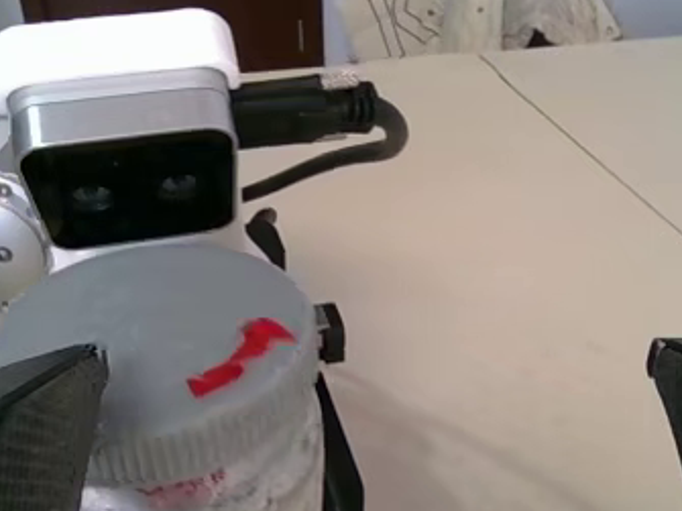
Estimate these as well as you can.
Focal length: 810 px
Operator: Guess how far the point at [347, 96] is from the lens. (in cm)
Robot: 19.1cm.
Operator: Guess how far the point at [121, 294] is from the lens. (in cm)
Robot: 12.4cm.
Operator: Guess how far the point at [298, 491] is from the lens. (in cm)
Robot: 11.6cm.
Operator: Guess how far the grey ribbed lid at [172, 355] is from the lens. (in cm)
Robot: 11.0cm.
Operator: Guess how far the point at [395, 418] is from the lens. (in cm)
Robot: 34.0cm.
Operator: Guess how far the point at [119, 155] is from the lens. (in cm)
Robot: 15.2cm.
